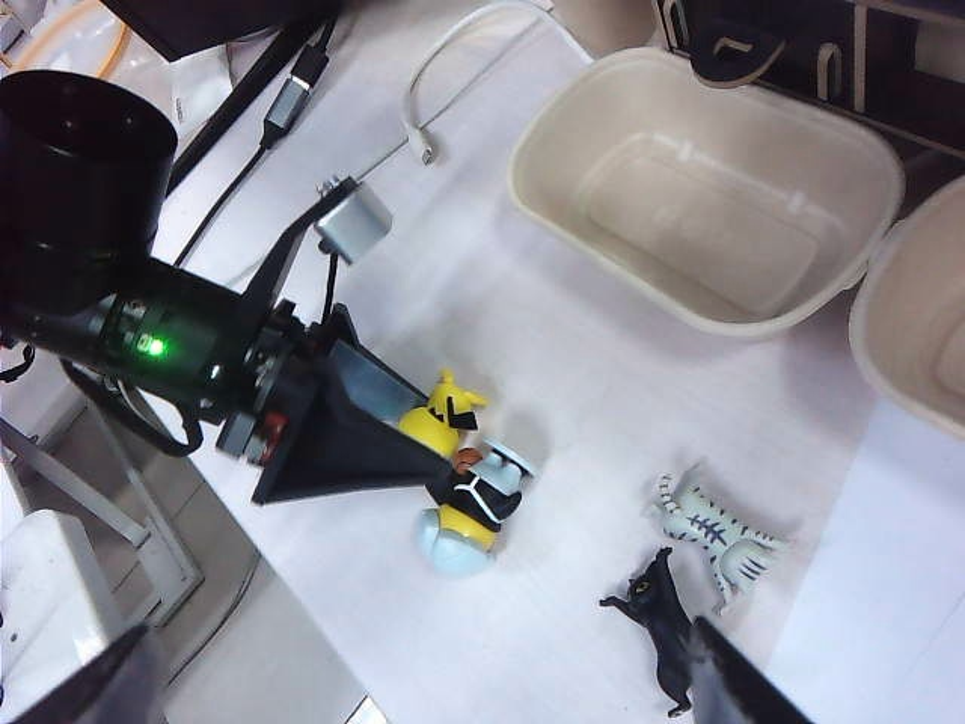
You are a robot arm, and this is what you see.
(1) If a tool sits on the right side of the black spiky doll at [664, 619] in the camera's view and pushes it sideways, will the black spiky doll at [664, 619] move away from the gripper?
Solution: No
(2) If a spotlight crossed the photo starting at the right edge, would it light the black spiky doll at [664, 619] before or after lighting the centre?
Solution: Before
